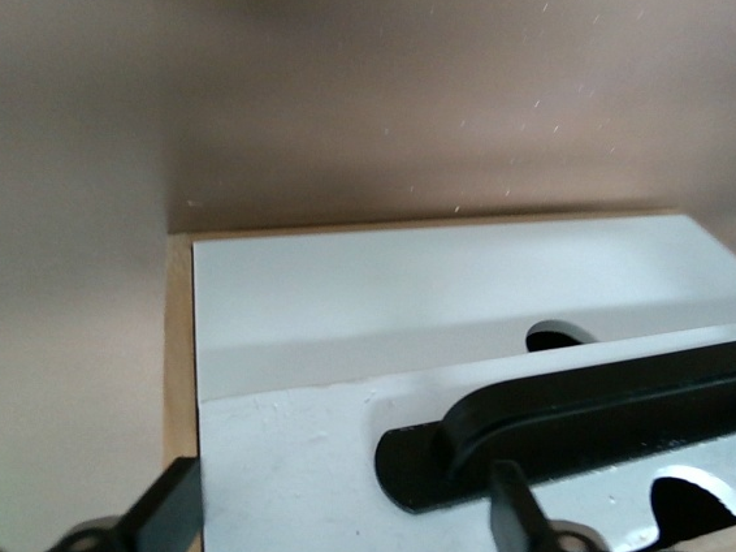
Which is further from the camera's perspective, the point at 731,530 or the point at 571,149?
the point at 571,149

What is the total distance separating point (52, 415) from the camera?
33.7 cm

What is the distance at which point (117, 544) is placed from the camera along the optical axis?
108mm

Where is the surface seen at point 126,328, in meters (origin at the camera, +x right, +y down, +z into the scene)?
(-0.144, 0.032, 0.304)

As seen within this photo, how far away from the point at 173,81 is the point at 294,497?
0.173 meters

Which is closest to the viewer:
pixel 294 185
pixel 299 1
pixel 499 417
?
pixel 499 417

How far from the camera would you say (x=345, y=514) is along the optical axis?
16.7 cm

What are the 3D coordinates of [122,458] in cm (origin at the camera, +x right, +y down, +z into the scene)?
(-19.0, 14.1, 39.0)

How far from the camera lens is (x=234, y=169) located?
25.0 cm

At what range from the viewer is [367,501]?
0.171m

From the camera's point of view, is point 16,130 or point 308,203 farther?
point 308,203

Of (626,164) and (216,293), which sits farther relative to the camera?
(626,164)

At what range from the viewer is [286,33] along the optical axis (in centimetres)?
21.3

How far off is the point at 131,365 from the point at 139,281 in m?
0.073

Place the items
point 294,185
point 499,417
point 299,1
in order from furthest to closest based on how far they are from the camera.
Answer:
point 294,185
point 299,1
point 499,417

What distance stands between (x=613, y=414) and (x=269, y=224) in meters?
0.192

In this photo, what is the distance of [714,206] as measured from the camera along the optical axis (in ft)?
1.231

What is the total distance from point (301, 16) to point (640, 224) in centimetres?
26.8

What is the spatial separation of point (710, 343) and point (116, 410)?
0.364 meters

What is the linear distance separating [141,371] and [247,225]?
134 mm

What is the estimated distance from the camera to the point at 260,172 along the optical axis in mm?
256

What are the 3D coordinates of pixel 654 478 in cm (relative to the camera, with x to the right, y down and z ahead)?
(11.4, 8.0, 19.5)

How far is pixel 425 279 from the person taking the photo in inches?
10.71
